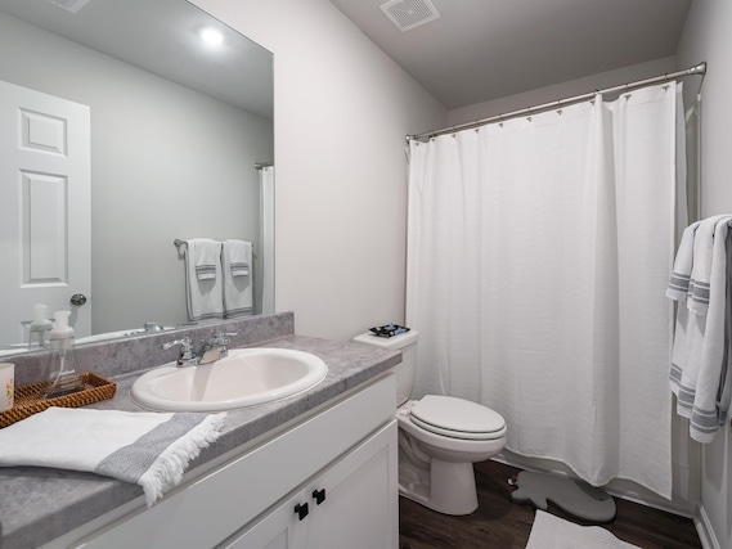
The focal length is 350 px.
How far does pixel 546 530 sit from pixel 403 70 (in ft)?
8.47

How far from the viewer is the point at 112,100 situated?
3.41ft

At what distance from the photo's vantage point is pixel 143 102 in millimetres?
1108

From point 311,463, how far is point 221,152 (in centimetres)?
109

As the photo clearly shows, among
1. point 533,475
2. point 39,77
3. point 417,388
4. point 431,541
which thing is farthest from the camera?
point 417,388

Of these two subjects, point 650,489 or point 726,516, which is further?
point 650,489

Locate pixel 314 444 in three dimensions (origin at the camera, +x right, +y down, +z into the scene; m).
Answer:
(-0.13, 0.43, 0.90)

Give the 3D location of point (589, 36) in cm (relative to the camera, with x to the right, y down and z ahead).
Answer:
(120, -127, 188)

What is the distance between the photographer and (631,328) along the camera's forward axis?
5.36 feet

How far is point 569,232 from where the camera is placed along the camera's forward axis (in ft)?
5.85

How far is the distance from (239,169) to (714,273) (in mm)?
1631

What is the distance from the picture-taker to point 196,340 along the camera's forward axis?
3.93 ft

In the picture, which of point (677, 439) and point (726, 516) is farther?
point (677, 439)

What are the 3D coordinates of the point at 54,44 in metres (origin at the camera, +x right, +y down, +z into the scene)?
(-0.80, -0.60, 0.93)

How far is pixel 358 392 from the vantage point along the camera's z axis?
1073mm

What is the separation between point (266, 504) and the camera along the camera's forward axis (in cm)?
78

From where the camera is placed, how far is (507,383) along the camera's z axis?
1.97 m

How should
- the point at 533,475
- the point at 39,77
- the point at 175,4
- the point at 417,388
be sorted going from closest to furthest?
the point at 39,77 < the point at 175,4 < the point at 533,475 < the point at 417,388

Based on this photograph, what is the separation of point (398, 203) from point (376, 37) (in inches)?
36.4

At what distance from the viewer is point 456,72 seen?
2.25m

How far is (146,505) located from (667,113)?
7.31 ft

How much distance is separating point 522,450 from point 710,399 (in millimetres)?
1034

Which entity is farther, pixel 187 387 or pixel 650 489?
pixel 650 489
